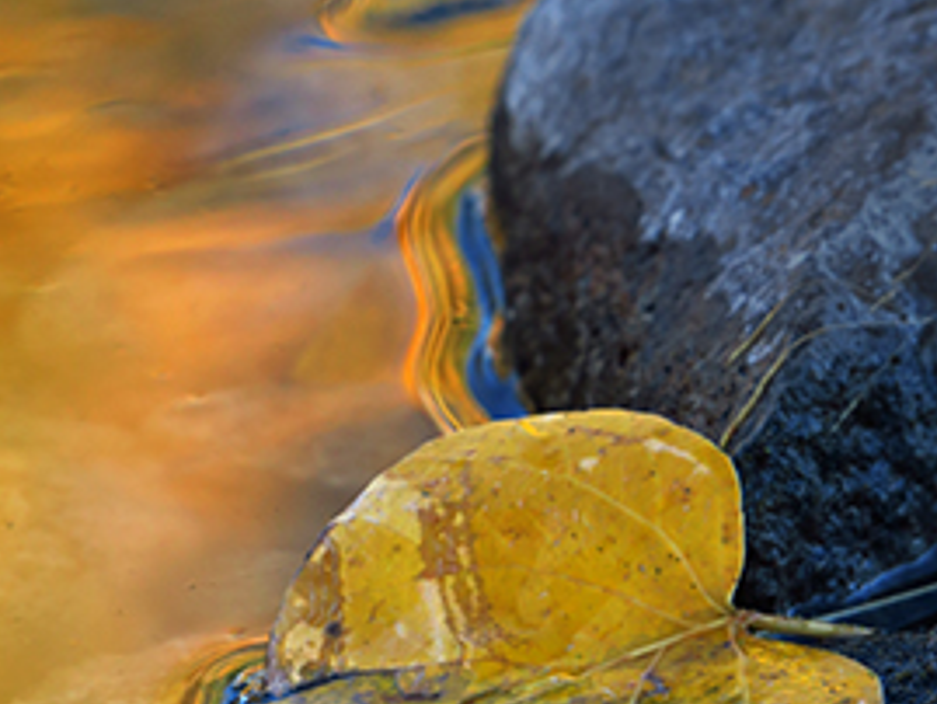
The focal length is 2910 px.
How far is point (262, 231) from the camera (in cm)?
48.2
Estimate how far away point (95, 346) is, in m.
0.438
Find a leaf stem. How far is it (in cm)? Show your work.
Location: (799, 625)
Endpoints: (736, 615), (869, 632)
Span in the image = √((869 − 736)² + (632 − 615)²) = 134 px
Physical span ≈ 1.5 cm
Depth = focal length × physical span ÷ span in the image = 2910 × 1.5 ÷ 134 = 32.6 cm
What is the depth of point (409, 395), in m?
0.429
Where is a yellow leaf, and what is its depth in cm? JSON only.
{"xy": [503, 670], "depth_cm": 32.5}
